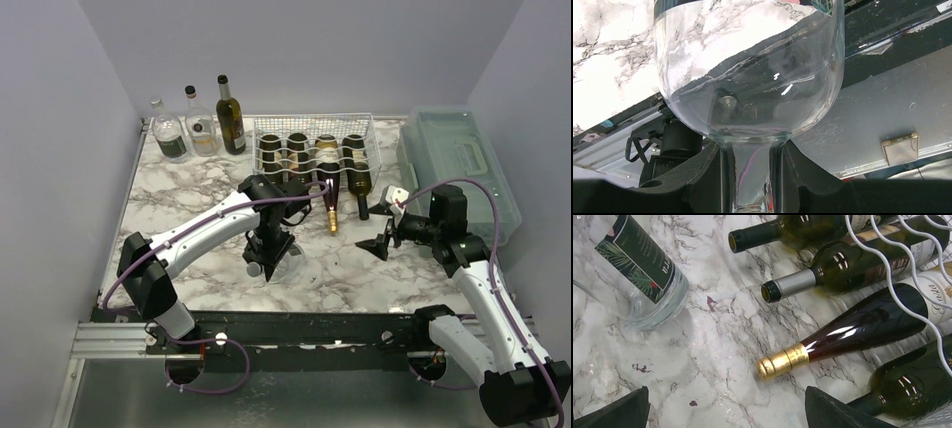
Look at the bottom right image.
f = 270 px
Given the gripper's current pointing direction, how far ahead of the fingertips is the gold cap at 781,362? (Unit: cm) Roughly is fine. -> 13 cm
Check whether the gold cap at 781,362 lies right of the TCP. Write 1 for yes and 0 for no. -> 1
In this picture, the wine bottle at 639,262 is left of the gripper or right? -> left
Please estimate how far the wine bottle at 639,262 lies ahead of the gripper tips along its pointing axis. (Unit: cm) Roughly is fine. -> 16 cm
